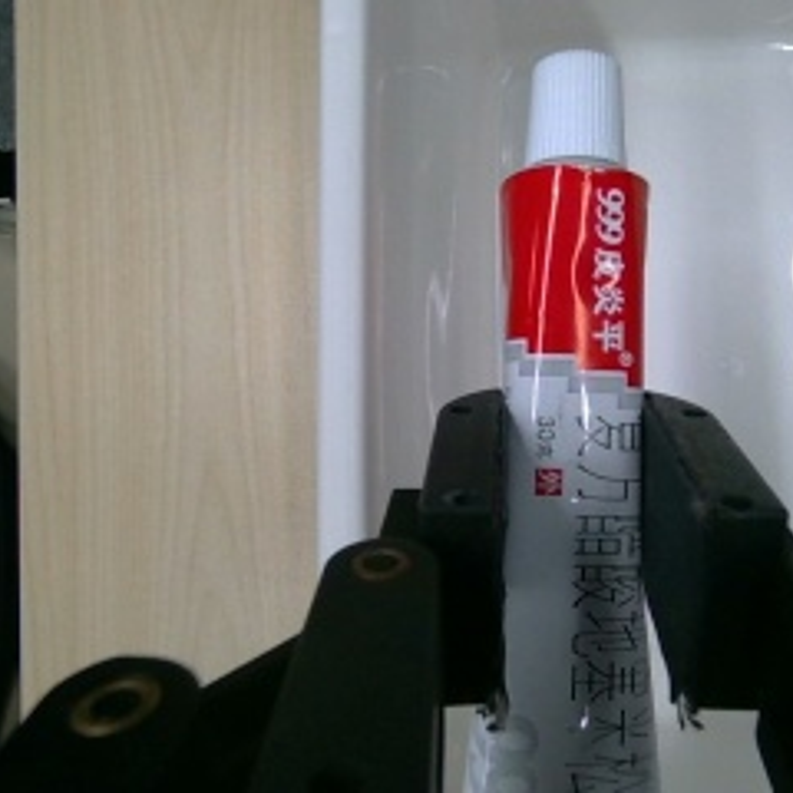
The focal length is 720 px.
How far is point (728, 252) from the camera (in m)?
0.234
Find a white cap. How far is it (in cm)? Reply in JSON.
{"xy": [573, 113], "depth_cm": 10.9}
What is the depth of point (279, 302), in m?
0.246
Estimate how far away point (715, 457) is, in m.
0.086
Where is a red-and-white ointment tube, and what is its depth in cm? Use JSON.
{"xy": [569, 741], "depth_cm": 9.0}
